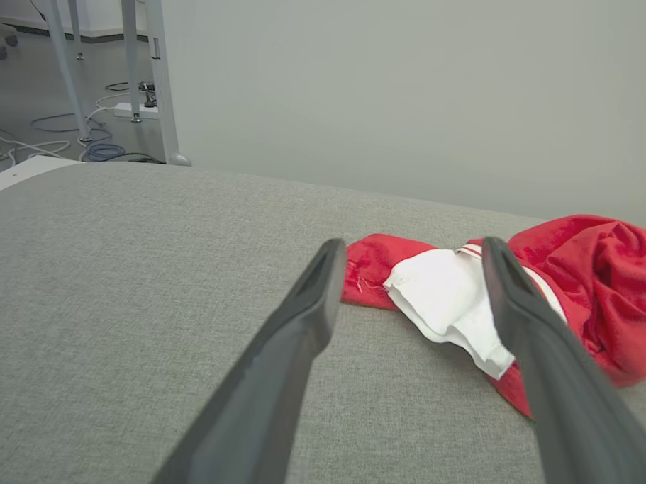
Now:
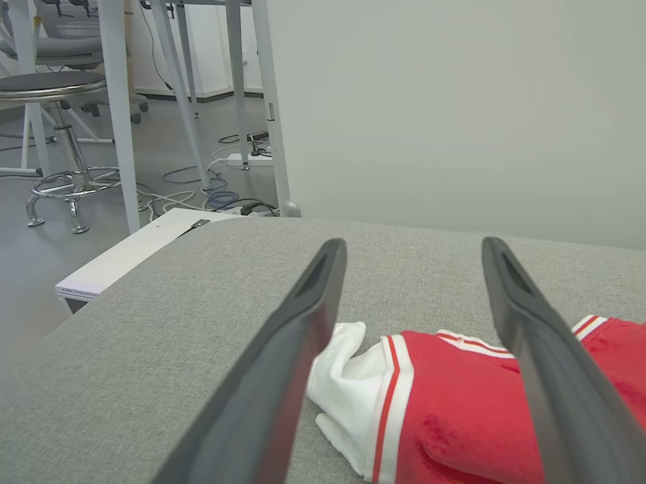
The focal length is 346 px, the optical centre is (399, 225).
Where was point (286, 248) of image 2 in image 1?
[155, 192]
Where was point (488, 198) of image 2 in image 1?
[393, 163]
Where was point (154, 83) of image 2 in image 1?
[26, 14]
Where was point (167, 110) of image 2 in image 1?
[43, 47]
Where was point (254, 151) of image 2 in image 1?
[149, 102]
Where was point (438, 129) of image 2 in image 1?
[344, 87]
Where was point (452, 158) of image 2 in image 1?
[357, 119]
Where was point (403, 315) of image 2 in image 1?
[276, 261]
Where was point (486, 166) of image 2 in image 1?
[391, 130]
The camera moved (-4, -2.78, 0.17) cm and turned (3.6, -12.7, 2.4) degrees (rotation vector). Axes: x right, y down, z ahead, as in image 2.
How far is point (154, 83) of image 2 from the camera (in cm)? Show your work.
Match in image 1: (26, 14)
Lens distortion: too large to triangulate
Depth by eye: about 273.3 cm
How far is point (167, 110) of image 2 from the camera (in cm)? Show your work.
Match in image 1: (43, 47)
Lens distortion: too large to triangulate
Depth by eye: about 259.4 cm
